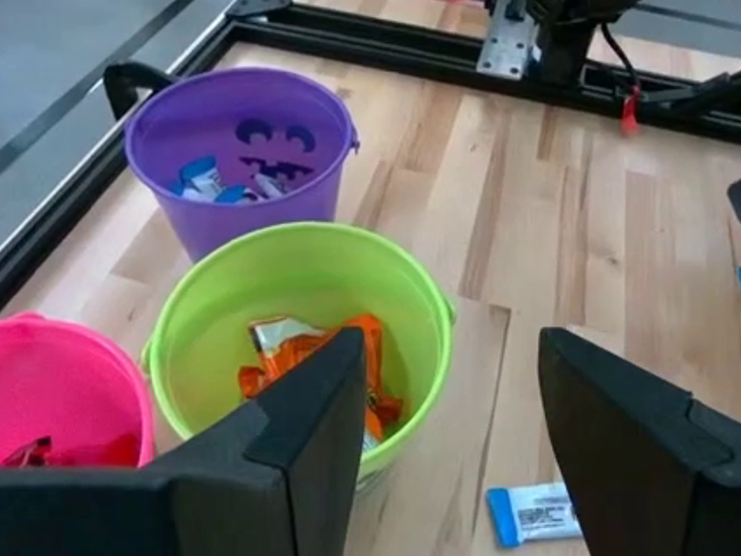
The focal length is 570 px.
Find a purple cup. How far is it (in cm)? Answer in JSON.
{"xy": [252, 116], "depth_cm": 44.7}
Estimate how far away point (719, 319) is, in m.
0.45
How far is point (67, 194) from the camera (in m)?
0.46
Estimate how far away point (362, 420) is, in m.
0.10
